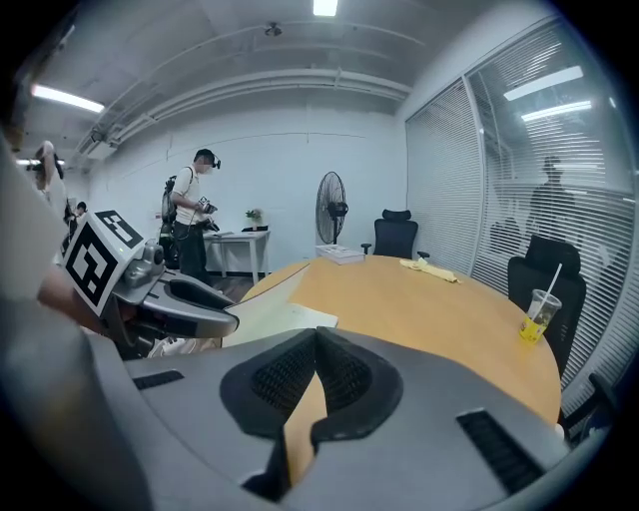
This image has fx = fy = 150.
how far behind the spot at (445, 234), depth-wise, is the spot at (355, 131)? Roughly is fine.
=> About 0.6 metres.
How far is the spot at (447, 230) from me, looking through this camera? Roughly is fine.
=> About 1.2 metres.
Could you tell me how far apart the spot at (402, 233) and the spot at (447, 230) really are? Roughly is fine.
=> About 0.5 metres.
